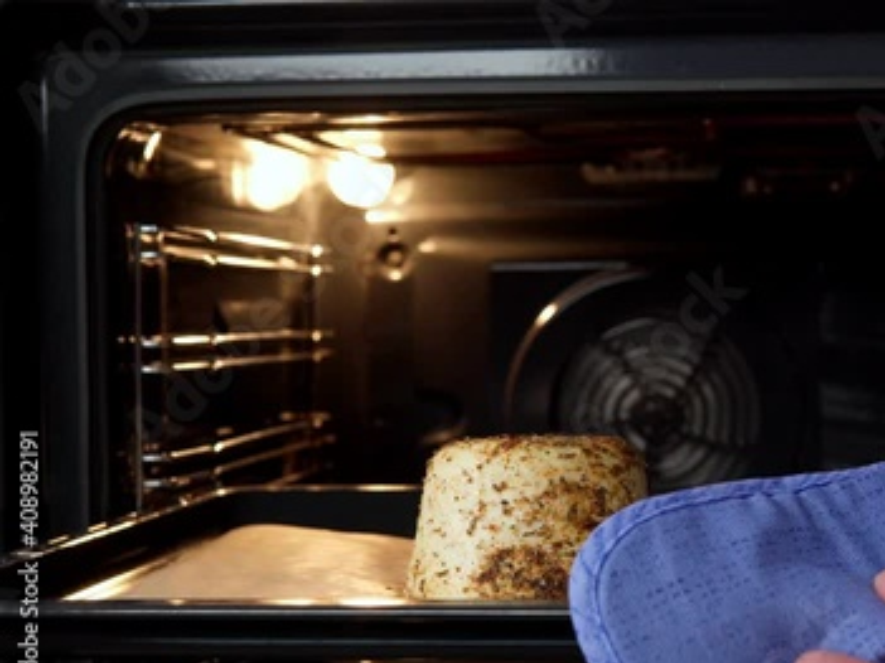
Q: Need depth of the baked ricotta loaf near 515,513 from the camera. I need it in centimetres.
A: 111.3 centimetres
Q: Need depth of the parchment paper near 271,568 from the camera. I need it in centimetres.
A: 119.6 centimetres
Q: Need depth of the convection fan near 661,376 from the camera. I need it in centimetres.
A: 143.6 centimetres
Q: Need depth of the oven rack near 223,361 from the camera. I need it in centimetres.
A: 128.1 centimetres
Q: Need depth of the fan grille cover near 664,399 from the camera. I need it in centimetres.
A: 143.9 centimetres
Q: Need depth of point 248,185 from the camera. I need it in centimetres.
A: 131.1 centimetres
